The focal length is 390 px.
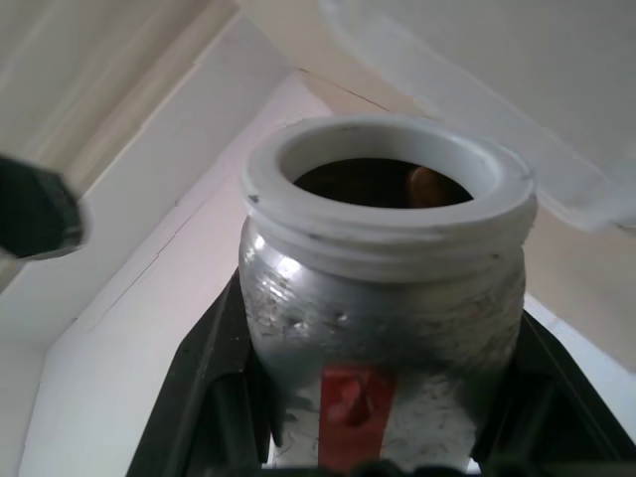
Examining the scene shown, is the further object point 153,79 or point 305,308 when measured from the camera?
point 153,79

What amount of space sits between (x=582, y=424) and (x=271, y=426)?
49 millimetres

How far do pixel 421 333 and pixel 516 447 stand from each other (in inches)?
1.16

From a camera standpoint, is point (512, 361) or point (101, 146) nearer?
point (512, 361)

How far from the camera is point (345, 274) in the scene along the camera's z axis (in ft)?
0.171

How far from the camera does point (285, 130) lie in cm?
6.5

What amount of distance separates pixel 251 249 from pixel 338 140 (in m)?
0.023

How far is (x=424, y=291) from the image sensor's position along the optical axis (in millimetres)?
53

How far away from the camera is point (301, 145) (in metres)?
0.063

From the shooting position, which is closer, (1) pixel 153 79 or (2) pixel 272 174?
(2) pixel 272 174

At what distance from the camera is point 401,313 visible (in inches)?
2.09

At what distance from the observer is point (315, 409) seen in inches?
2.38

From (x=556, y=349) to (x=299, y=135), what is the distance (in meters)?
0.057

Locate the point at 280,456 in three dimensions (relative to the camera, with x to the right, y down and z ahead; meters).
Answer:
(-0.007, 0.040, 0.071)

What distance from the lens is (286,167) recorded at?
61 mm

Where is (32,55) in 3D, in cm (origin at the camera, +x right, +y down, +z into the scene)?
(-57.8, -37.5, 78.1)

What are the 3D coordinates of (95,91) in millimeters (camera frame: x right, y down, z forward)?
(-488, -327, 850)

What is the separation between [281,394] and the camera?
6.3cm

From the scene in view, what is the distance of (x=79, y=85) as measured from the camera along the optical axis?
0.833 m

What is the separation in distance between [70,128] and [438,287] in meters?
1.021
